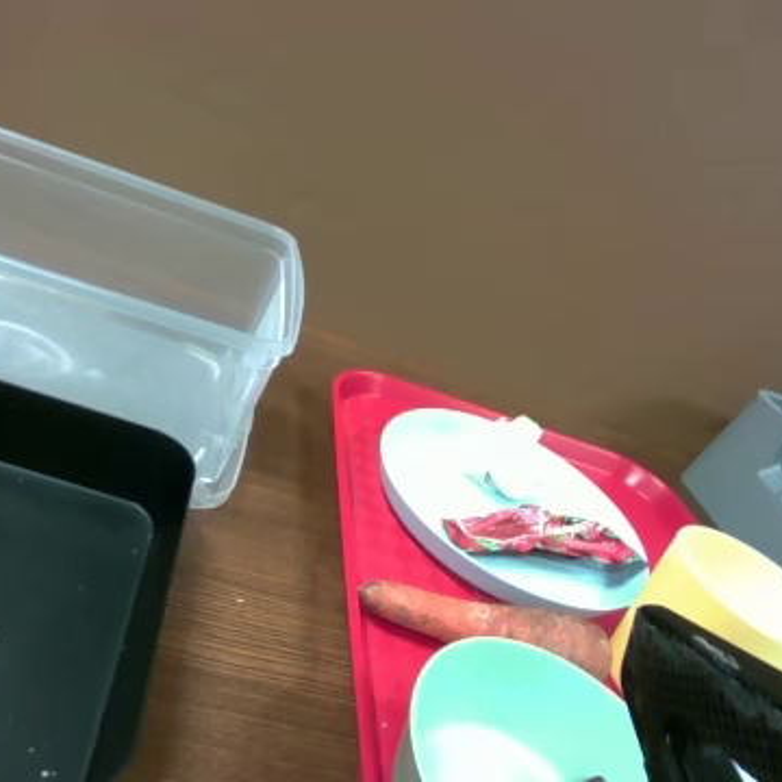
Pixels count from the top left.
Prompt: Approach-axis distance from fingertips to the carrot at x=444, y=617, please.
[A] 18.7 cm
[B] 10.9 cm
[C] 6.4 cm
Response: A

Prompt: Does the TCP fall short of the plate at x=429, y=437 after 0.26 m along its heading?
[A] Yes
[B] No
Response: A

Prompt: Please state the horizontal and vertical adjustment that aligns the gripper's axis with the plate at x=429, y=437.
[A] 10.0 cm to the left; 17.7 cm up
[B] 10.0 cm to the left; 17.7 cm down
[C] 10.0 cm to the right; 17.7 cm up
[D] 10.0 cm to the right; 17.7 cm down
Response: D

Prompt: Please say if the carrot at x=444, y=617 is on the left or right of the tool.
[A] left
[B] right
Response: B

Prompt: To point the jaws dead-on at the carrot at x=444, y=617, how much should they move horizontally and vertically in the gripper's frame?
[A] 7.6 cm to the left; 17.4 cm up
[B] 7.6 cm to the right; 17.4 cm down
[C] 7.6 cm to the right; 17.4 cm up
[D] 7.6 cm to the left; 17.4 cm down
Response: B

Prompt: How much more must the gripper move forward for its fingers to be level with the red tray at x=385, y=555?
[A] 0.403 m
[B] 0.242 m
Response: B

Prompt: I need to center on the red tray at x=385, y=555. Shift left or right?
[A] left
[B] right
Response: B

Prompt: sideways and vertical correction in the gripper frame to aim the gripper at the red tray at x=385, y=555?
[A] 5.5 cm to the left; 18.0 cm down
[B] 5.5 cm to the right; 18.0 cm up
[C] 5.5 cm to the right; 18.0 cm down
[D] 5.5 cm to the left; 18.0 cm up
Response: C

